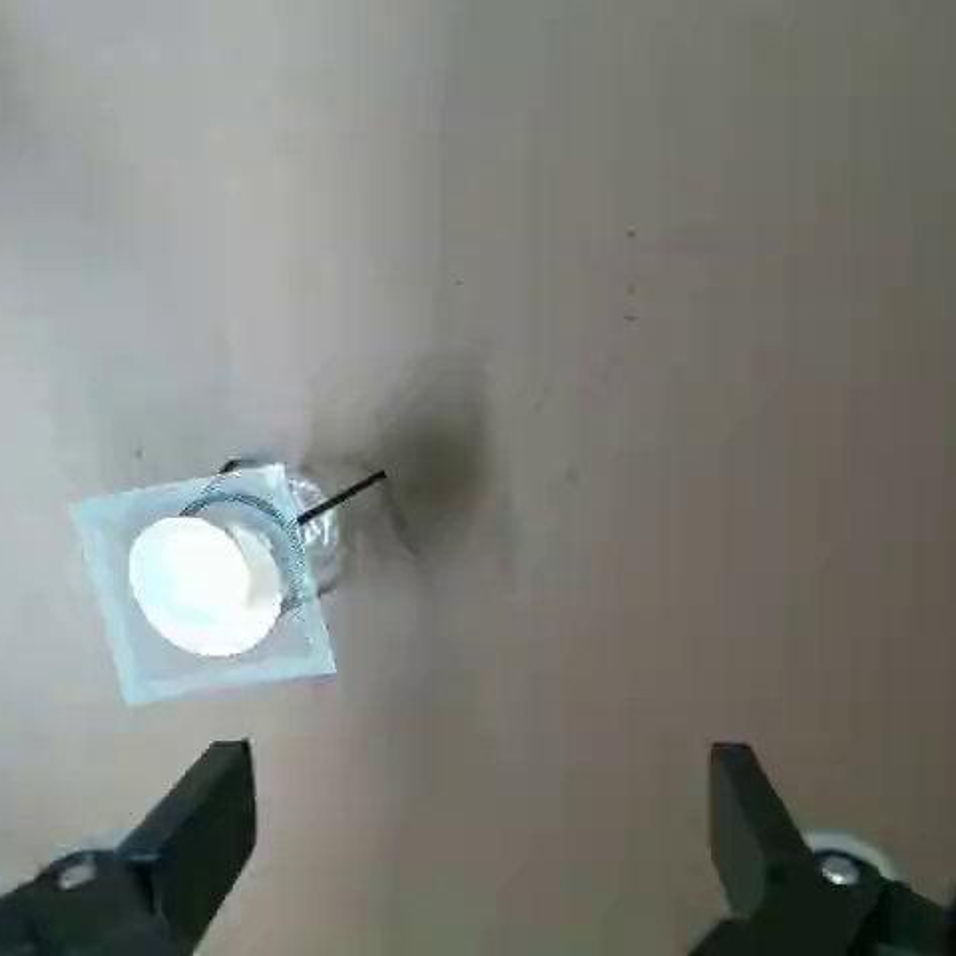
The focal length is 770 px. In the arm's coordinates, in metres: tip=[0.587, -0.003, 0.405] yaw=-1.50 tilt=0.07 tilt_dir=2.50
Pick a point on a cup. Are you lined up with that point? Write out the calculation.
Cup: at (206, 570)
Where the gripper would land: (546, 462)
Gap right in the image ≈ -0.182 m
Gap up in the image ≈ -0.038 m
Image right, in the arm's axes = (cos(yaw), sin(yaw)) = (cos(-1.50), sin(-1.50)) = (0.071, -0.997)
Image up, in the arm's axes = (-sin(yaw), cos(yaw)) = (0.997, 0.071)
Move = gap right * image right + gap up * image up = -0.182 * (0.071, -0.997) + (-0.038) * (0.997, 0.071) = (-0.051, 0.179) m
New position = tip + move = (0.587, -0.003) + (-0.051, 0.179) = (0.536, 0.176) m
Distance to move = sqrt((-0.051)^2 + 0.179^2) = 0.186 m
Lined up (within 0.02 m)? 0.186 >= 0.02, so no
